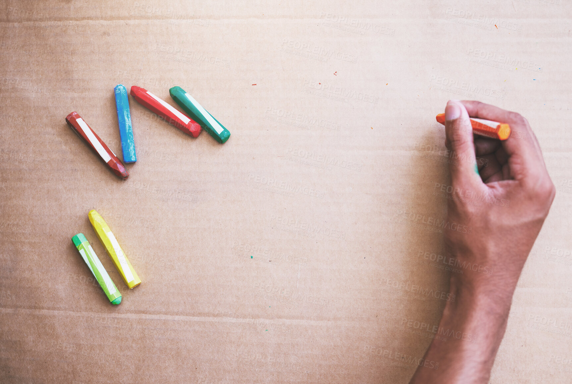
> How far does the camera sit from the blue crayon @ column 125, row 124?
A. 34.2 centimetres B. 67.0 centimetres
A.
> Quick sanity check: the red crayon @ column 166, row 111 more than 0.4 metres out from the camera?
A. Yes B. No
B.
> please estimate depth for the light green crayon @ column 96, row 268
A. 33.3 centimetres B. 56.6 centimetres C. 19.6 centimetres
A.
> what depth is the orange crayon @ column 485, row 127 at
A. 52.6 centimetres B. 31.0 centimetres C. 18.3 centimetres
B.
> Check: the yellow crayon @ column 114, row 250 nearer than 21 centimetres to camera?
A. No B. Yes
A.
